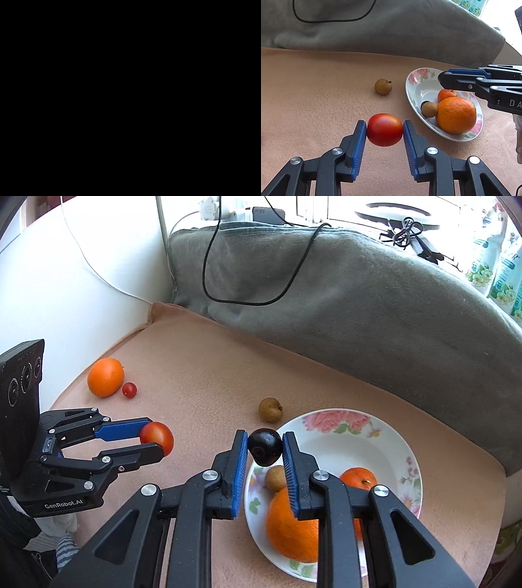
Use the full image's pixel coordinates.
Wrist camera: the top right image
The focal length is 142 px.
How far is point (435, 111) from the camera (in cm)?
20.6
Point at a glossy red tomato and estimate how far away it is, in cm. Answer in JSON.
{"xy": [385, 129], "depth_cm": 11.1}
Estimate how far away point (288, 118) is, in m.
0.164
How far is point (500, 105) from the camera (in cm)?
8.5
